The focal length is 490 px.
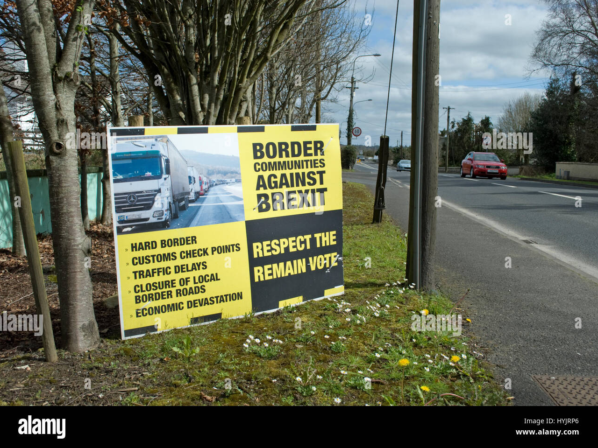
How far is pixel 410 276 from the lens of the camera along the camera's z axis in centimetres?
578

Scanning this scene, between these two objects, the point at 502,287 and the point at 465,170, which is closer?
the point at 502,287

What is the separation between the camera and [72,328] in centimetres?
392

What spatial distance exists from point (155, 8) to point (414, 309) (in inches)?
206

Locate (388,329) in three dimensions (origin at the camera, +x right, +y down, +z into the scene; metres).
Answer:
(0.82, 0.98, 4.52)

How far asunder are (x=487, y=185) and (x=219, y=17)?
18042 mm

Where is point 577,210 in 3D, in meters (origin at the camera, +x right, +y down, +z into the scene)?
(7.32, -0.36, 12.93)

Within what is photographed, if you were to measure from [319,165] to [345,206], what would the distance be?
900cm

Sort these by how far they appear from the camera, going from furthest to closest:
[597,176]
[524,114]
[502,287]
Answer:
1. [524,114]
2. [597,176]
3. [502,287]

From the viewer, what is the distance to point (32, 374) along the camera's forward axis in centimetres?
356

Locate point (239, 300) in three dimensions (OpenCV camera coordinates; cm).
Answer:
(-58, 76, 483)

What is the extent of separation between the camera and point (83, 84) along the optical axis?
410 inches

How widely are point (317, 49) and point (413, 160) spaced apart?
11649 mm

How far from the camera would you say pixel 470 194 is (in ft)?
58.2

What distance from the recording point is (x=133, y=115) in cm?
445

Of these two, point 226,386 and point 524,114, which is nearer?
point 226,386

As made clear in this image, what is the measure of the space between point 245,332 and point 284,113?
58.0ft

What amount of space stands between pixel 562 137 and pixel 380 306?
40212 mm

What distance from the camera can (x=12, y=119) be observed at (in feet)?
30.4

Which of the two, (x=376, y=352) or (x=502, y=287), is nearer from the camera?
(x=376, y=352)

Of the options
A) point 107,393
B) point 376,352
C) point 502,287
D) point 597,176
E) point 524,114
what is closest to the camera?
point 107,393

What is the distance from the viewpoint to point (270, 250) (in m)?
5.02

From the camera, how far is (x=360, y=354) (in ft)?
13.0
